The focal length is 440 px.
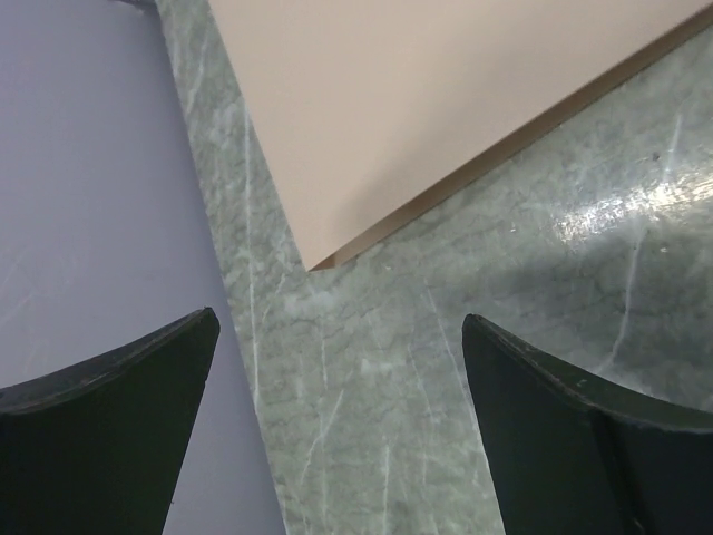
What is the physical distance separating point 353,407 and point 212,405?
0.150m

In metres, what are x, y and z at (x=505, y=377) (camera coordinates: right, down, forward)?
(0.037, 0.027, 0.108)

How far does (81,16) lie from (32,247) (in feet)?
0.683

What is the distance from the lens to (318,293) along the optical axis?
0.837 feet

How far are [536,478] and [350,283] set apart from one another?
15.5cm

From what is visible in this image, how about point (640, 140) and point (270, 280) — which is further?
point (270, 280)

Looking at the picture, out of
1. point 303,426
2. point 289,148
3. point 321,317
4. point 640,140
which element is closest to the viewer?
point 640,140

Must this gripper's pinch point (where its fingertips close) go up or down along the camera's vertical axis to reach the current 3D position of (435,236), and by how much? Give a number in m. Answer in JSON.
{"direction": "up", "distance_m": 0.032}

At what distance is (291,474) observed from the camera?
304 millimetres

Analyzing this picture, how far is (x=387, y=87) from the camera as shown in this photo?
184mm

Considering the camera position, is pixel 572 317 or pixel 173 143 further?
pixel 173 143

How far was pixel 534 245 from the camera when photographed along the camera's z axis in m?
0.161

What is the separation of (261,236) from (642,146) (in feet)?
0.713

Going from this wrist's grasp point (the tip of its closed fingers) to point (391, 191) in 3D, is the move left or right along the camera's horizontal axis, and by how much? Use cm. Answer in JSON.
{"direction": "right", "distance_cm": 2.2}

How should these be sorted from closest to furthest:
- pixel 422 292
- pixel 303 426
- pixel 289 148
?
pixel 422 292 < pixel 289 148 < pixel 303 426

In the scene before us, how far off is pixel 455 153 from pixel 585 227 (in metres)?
0.054

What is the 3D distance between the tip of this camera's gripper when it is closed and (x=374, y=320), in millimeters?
78

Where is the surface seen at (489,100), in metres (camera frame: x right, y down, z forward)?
(0.050, -0.063, 0.160)

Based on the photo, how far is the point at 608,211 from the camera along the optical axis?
0.142 metres

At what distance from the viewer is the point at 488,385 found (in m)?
0.121

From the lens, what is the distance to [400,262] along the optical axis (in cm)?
20.8

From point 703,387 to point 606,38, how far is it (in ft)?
0.365

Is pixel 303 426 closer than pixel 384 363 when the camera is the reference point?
No

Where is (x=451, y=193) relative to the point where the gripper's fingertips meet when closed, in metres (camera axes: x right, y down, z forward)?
(0.046, -0.050, 0.032)

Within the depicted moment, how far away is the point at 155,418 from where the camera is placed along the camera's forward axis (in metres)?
0.106

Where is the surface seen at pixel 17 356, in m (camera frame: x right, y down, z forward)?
(-0.214, 0.054, 0.273)

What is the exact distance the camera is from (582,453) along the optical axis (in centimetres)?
7.2
